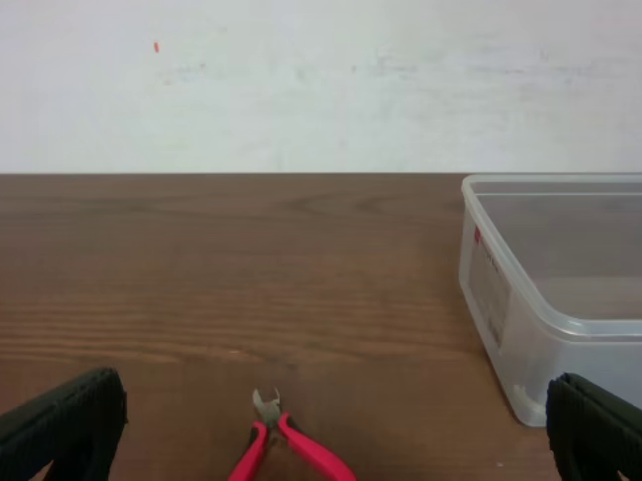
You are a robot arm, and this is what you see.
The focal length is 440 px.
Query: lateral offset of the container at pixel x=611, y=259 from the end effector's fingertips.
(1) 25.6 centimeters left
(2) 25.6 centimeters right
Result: 2
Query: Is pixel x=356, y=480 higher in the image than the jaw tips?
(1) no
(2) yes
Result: 1
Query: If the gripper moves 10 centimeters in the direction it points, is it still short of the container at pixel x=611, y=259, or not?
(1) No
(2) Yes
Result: 2
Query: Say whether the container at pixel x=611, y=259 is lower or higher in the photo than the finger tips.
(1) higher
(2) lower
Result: 1
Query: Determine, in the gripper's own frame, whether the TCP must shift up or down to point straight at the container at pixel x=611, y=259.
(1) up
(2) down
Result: 2
